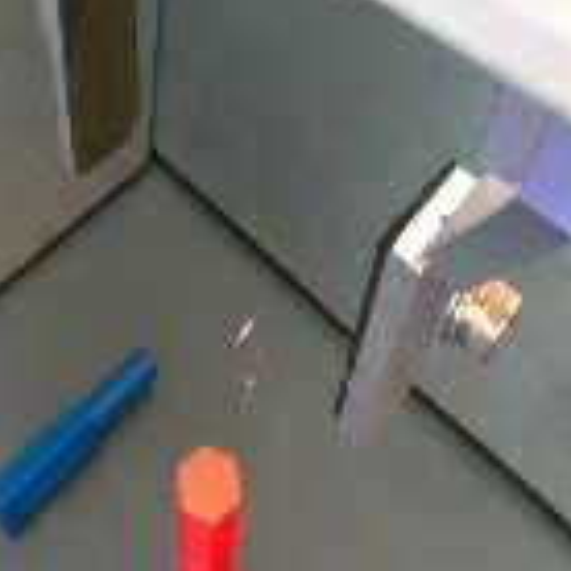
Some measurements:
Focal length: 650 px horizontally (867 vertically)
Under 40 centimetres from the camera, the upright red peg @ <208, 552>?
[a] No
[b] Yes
b
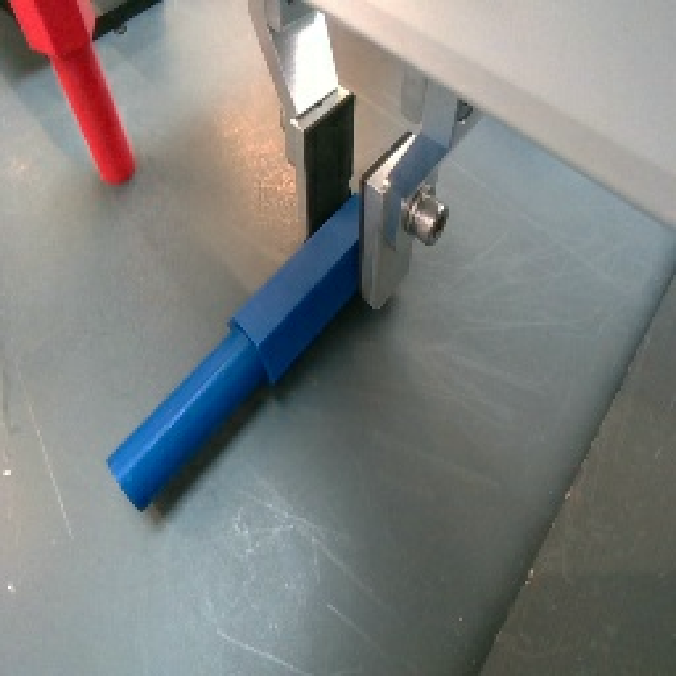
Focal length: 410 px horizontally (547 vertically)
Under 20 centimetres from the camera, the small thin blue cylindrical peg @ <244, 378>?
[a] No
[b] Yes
b
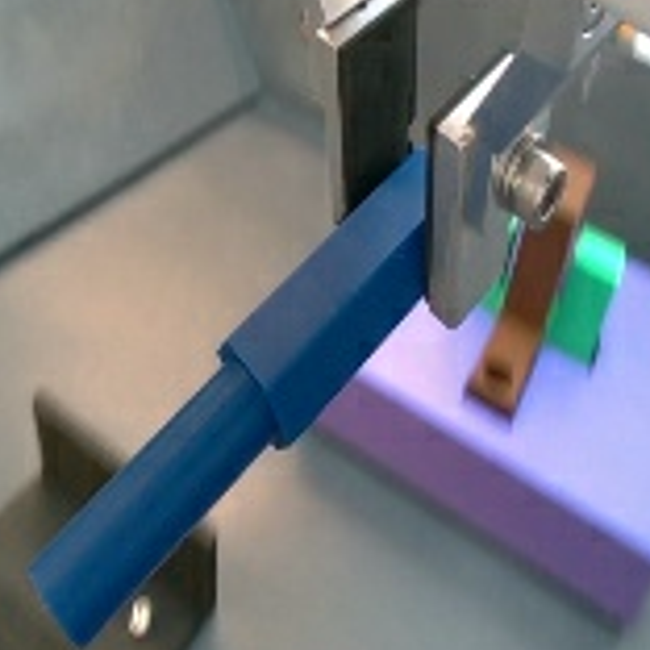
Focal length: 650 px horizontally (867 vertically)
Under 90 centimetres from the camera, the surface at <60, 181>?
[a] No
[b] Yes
b
